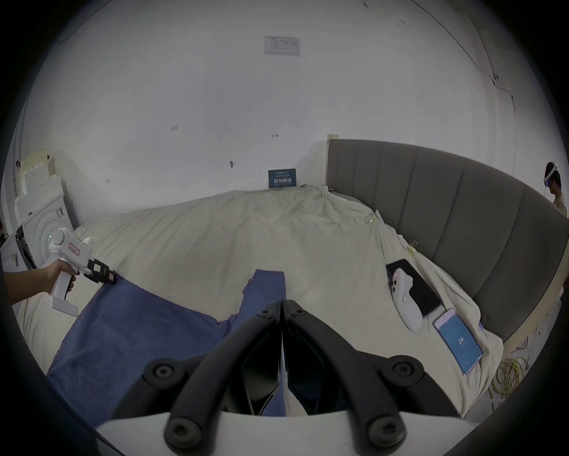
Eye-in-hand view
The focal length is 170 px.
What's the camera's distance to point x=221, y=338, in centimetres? 24.1 centimetres
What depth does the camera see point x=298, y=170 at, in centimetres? 105.2 centimetres
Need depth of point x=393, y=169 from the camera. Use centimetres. 45.5 centimetres
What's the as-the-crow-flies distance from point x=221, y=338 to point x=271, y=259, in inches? 9.0 inches
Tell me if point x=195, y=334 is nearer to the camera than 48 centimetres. yes
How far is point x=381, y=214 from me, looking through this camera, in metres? 0.542 metres
